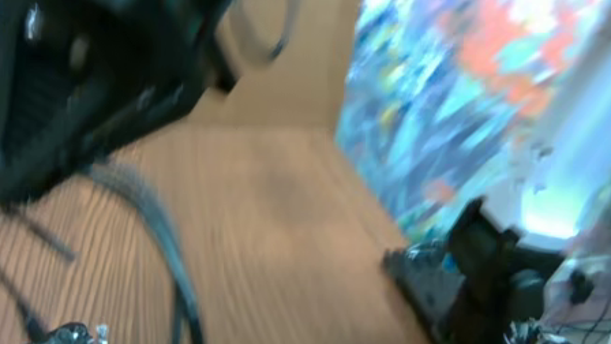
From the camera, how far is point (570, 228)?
330 millimetres

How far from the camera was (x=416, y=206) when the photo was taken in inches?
44.35

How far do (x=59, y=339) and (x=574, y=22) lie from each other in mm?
1155

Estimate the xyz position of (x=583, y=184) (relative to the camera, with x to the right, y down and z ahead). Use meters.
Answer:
(0.202, 0.010, 0.317)

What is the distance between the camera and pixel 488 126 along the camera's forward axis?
1.058m

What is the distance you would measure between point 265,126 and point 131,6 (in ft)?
2.427

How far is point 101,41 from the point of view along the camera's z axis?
14.9 cm

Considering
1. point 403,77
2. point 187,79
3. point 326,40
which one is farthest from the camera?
point 403,77

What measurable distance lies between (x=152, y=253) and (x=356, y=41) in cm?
55.2

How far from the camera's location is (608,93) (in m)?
0.294

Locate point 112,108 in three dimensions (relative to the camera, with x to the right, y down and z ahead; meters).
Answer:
(-0.067, -0.022, 0.157)

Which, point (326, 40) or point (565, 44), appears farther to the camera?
point (565, 44)

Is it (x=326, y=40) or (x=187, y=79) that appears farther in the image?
(x=326, y=40)

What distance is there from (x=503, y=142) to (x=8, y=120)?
1.118 metres

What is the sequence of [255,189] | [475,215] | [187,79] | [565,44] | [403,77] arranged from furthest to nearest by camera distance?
1. [565,44]
2. [403,77]
3. [255,189]
4. [475,215]
5. [187,79]

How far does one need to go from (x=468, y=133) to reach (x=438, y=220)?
26.0 centimetres

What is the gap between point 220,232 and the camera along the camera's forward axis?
569 mm

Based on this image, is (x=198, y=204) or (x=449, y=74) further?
(x=449, y=74)

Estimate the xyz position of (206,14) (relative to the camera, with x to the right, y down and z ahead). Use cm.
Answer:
(-3.7, -5.9, 17.1)

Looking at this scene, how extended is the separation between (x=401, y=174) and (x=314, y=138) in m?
0.296

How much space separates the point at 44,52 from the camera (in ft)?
0.553

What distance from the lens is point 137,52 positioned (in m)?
0.148

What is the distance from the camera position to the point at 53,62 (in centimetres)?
17.3
